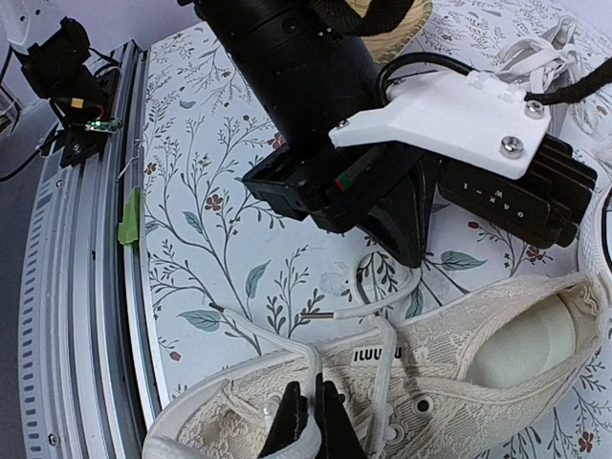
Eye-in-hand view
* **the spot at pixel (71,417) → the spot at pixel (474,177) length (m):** 0.302
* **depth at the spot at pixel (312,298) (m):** 0.202
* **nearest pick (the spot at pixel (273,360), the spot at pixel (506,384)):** spot at pixel (506,384)
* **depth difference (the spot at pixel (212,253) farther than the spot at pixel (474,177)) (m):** 0.138
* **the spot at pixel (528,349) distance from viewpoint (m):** 0.123
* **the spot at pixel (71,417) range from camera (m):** 0.178
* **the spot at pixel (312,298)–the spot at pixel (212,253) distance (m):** 0.081
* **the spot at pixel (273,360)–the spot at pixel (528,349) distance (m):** 0.123
